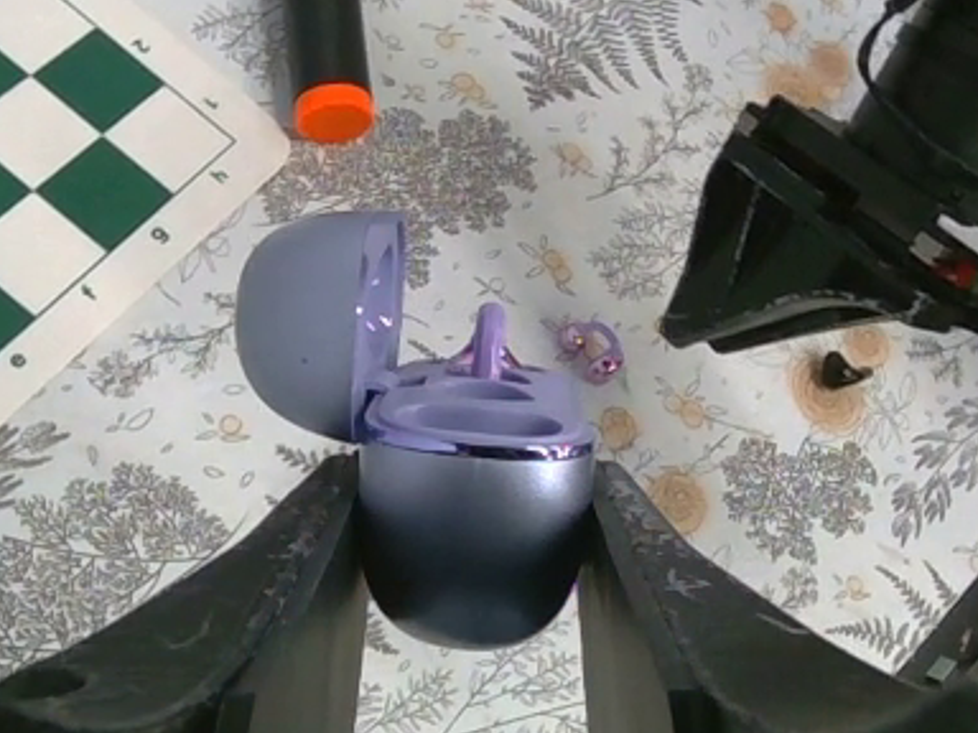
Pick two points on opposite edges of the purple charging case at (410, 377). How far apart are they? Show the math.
Actual size ≈ 5.2 cm
Opposite edges: (319, 217), (549, 619)
Apparent size = √((549 - 319)² + (619 - 217)²) = 463 px
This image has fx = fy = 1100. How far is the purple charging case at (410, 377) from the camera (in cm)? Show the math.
Distance from the camera = focal length · actual size / apparent size = 1100 · 5.2 / 463 = 12.4 cm
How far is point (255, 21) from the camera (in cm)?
48.2
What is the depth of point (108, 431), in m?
0.39
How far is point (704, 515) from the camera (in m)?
0.46
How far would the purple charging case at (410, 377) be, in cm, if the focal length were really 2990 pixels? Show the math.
Distance from the camera = focal length · actual size / apparent size = 2990 · 5.2 / 463 = 33.6 cm
